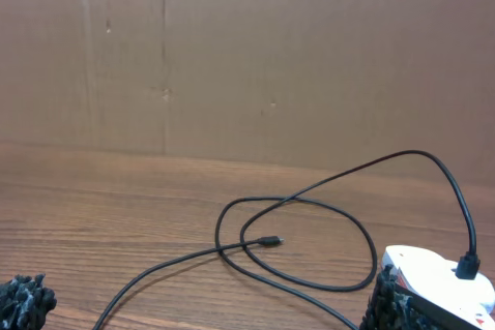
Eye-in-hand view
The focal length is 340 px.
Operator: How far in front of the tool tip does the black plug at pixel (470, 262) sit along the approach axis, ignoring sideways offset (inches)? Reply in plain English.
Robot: Around 5.8 in to go.
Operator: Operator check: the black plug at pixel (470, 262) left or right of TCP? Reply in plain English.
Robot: Hmm, right.
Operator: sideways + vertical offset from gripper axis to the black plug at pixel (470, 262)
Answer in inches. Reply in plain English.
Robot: Move the gripper 8.5 in right and 4.3 in down.
